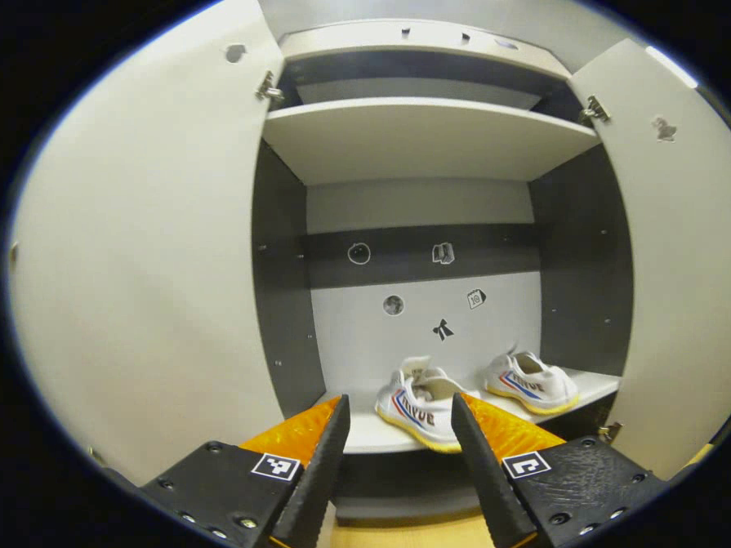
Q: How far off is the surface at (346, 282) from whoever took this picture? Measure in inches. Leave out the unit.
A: 20.3
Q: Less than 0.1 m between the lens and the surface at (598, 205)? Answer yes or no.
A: no
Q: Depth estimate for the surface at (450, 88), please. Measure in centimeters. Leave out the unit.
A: 32.9
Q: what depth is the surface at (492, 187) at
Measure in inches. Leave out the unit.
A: 19.1
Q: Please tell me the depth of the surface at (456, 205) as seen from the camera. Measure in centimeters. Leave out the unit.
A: 49.6
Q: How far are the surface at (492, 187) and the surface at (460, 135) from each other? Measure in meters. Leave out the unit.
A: 0.237
